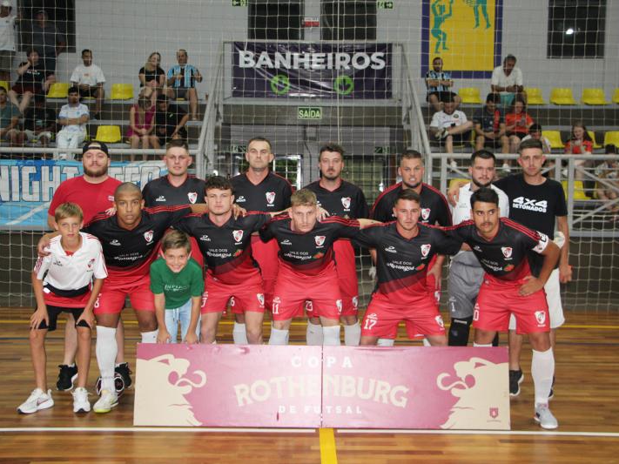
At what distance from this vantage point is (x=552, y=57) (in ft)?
45.3

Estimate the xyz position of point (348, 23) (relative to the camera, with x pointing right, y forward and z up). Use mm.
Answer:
(843, 13607, 4478)

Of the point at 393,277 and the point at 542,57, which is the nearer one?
the point at 393,277

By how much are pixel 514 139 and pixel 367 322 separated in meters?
6.88

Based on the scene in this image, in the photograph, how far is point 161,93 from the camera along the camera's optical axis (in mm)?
11125

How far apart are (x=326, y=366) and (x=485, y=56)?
10.3 metres

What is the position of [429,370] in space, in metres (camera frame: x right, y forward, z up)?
(0.78, 4.13, -0.90)

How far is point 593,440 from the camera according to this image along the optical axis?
402cm

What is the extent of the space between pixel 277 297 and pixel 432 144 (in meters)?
7.29

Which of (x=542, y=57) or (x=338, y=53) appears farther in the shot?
(x=542, y=57)

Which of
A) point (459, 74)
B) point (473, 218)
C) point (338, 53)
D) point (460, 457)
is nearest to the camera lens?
point (460, 457)

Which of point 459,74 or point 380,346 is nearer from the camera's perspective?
point 380,346

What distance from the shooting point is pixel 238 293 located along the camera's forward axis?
4879mm

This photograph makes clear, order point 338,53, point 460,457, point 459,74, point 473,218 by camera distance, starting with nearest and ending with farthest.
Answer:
point 460,457 → point 473,218 → point 338,53 → point 459,74

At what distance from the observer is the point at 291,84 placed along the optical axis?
11.4 meters

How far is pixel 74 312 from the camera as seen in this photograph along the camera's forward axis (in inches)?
182

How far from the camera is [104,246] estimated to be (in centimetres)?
473

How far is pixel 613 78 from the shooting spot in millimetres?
13698

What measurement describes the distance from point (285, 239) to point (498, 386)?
1.84 meters

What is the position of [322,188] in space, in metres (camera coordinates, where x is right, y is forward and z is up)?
(0.11, 5.54, 0.38)

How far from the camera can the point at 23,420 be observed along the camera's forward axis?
4.27m

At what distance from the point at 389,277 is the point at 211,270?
54.6 inches

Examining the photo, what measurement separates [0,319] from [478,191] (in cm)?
617
